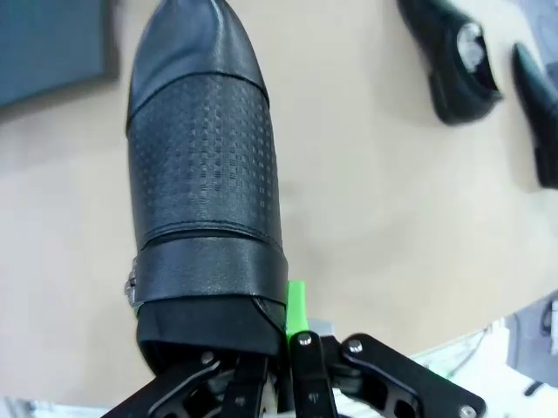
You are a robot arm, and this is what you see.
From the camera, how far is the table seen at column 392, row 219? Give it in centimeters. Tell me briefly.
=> Around 38.0 centimetres.
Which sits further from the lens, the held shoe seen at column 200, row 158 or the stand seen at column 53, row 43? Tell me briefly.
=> The stand, I'd say.
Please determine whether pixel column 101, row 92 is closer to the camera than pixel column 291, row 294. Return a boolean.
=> false
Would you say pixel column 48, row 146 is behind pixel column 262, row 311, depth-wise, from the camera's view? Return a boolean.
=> true
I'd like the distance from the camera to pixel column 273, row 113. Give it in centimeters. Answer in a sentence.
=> Pixel column 273, row 113 sits about 35.2 centimetres away.
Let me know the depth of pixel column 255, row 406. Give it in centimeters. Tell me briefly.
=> 7.5 centimetres.
